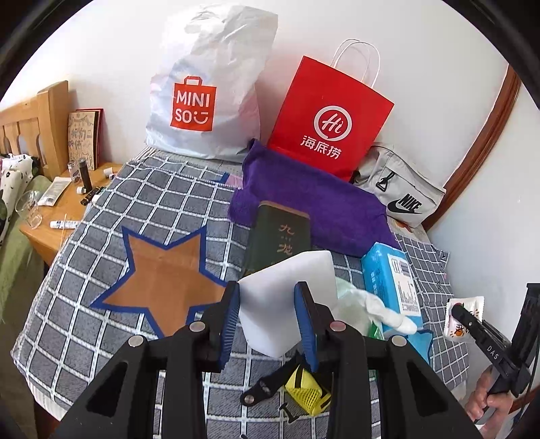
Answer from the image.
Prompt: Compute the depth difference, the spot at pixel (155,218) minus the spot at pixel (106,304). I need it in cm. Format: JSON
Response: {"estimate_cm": 10.3}

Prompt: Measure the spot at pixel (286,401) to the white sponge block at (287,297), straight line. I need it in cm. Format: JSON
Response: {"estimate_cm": 16.2}

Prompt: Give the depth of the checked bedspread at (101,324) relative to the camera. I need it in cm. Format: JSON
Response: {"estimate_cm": 16.2}

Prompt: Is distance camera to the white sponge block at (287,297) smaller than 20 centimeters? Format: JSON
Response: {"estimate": true}

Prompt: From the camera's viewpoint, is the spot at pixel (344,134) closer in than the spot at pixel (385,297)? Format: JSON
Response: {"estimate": false}

